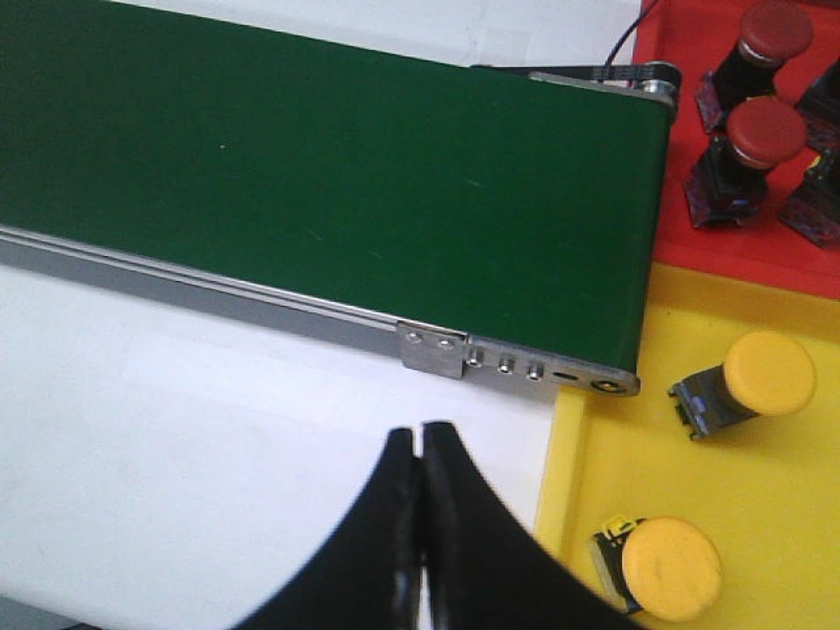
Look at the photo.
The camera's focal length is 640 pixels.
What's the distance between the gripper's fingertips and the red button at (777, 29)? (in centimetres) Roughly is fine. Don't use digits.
thirty-five centimetres

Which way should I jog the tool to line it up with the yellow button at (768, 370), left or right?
right

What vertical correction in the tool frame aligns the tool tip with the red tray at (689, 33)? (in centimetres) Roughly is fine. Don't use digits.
up: eight centimetres

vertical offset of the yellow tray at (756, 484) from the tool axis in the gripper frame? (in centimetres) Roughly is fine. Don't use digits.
down: fourteen centimetres

